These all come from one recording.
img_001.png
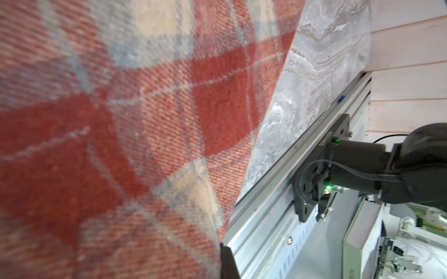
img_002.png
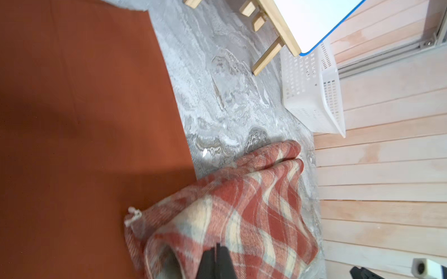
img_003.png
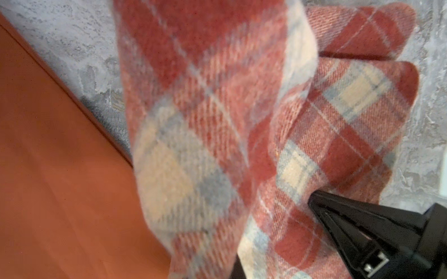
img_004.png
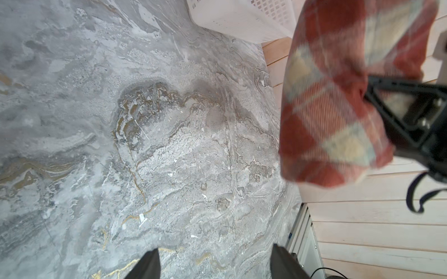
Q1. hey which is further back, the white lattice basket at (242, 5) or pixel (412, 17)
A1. The white lattice basket at (242, 5)

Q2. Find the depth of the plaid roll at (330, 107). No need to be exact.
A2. 8 inches

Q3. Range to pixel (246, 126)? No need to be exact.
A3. 16 inches

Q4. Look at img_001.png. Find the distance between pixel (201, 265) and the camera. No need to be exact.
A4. 3 inches

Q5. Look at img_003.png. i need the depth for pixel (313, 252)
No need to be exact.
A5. 7 inches

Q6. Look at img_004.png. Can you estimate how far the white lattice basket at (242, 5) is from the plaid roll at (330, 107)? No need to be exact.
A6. 7 inches

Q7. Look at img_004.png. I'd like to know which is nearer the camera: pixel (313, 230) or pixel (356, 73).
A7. Pixel (356, 73)

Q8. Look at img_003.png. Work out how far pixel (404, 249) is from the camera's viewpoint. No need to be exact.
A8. 5 inches

